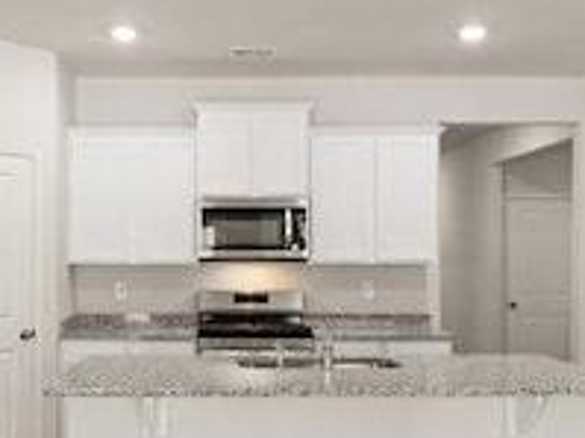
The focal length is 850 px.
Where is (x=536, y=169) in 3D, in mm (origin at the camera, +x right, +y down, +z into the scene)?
(2218, -442, 8233)

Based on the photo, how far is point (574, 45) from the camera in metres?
5.60

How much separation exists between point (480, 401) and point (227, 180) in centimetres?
270

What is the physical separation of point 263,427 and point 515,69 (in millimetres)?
3690

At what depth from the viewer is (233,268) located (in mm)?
6210

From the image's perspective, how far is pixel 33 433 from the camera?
5.20 meters

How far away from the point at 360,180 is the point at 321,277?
0.79 m

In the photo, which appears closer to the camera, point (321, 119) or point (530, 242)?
point (321, 119)

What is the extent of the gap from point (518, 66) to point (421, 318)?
188 centimetres

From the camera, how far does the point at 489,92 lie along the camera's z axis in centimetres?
645

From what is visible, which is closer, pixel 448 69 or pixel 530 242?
pixel 448 69

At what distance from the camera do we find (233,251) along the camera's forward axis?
5.74 metres

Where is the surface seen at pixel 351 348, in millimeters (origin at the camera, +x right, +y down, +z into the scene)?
(376, 884, 5804)

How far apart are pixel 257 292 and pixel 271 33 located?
77.6 inches

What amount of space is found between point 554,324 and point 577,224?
6.24ft

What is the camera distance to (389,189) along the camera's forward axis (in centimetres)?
603

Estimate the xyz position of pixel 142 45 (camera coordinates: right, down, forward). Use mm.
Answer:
(-947, -1067, 5292)

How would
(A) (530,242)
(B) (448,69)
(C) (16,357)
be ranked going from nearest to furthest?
1. (C) (16,357)
2. (B) (448,69)
3. (A) (530,242)

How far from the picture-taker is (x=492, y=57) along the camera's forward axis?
5840mm

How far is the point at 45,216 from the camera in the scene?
5.34 meters

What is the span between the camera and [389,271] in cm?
637

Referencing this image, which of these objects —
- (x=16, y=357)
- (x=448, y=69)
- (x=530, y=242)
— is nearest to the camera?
(x=16, y=357)
